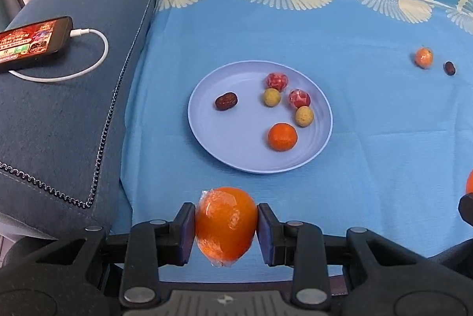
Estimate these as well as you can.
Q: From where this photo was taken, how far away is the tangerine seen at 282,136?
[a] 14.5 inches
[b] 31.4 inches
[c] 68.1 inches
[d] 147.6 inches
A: a
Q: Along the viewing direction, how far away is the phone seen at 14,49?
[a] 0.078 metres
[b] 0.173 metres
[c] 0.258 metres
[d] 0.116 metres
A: c
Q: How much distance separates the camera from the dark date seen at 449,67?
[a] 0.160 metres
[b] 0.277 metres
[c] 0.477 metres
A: c
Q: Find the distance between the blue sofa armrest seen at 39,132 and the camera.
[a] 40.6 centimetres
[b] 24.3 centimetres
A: b
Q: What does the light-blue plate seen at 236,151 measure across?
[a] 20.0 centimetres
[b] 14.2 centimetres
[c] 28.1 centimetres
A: a
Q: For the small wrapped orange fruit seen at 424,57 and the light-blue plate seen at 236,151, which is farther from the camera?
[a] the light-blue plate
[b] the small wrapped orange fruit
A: b
